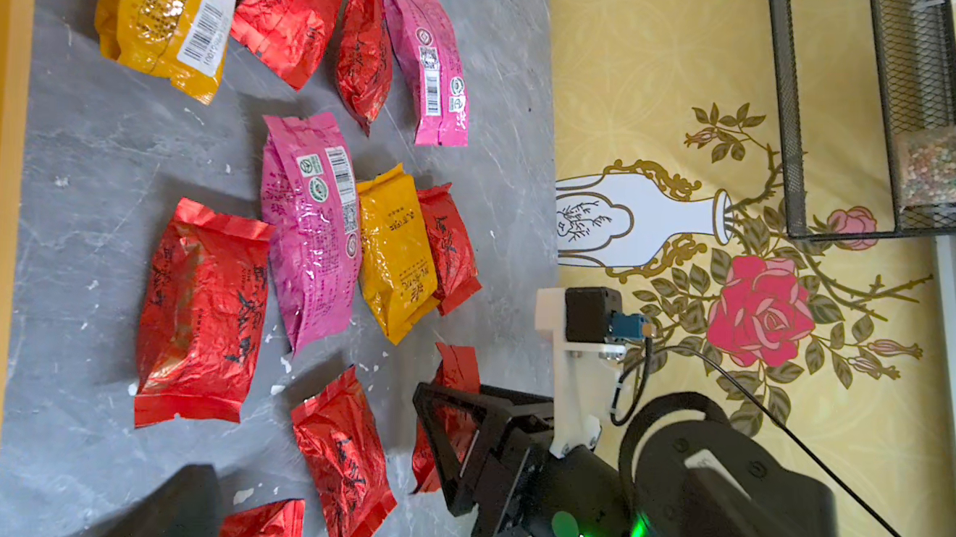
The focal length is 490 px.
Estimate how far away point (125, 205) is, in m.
0.231
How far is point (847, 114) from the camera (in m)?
0.554
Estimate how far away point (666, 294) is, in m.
0.654
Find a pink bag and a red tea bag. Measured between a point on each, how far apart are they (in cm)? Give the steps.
Pink bag: at (308, 173), depth ≈ 27.8 cm
Red tea bag: at (332, 420), depth ≈ 29.9 cm
Gap in the image plane ≈ 14.1 cm
Depth gap = 29.9 - 27.8 = 2.1 cm
Straight-line distance = √(gap in the image plane² + depth gap²) = √(14.1² + 2.1²) = 14.3 cm
